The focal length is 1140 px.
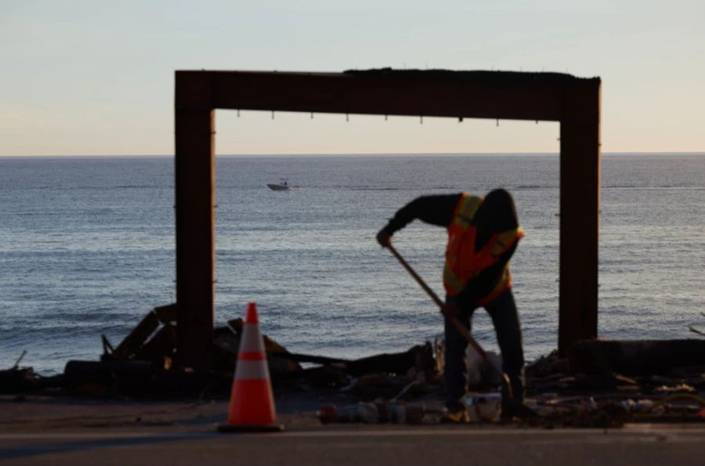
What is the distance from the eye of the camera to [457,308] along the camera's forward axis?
8211 mm

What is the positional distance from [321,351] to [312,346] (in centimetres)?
82

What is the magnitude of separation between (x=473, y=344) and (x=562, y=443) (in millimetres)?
1389

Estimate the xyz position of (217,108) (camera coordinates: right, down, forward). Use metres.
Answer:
(-1.37, -1.26, 11.55)

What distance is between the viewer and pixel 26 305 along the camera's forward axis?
40125 mm

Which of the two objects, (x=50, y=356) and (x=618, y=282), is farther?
(x=618, y=282)

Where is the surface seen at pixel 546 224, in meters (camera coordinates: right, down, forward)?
(13.42, -0.60, 79.00)

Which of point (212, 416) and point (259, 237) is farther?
point (259, 237)

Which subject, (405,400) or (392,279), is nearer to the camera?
(405,400)

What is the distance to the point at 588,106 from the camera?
11539 mm

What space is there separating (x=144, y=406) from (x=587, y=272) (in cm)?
481

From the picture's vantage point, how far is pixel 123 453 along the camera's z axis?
6781 millimetres

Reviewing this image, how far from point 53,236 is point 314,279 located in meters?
31.5

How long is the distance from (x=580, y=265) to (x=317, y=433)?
16.3 feet

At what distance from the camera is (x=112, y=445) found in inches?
277

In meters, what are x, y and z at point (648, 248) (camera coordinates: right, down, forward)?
(16.00, 0.85, 61.75)

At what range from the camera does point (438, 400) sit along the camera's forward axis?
952 cm

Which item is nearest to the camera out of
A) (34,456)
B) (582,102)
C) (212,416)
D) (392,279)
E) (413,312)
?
(34,456)

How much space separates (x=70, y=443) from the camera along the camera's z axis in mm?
7121

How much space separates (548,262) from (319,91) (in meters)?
42.6

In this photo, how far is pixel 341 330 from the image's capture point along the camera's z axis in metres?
32.8

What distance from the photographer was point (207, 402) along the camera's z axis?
368 inches

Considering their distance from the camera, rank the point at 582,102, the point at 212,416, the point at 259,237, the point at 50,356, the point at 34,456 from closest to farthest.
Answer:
the point at 34,456, the point at 212,416, the point at 582,102, the point at 50,356, the point at 259,237
